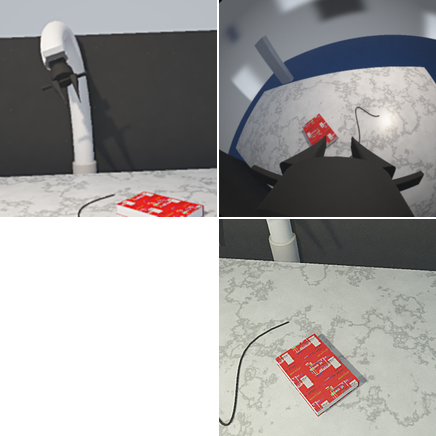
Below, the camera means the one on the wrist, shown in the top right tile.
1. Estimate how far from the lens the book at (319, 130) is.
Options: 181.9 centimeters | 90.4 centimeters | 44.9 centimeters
44.9 centimeters
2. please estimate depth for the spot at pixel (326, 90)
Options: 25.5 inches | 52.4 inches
25.5 inches
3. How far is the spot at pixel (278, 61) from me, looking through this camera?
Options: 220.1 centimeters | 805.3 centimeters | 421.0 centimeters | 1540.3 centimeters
220.1 centimeters
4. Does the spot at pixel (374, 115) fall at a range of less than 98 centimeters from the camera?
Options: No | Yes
Yes
